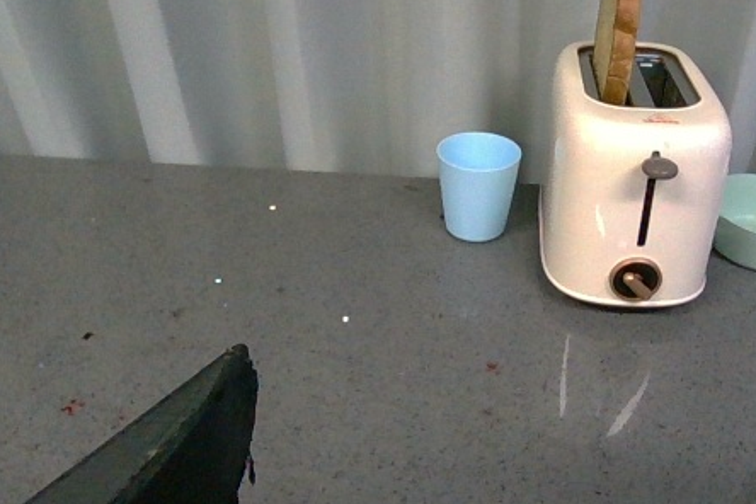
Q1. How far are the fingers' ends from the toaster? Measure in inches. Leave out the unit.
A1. 15.7

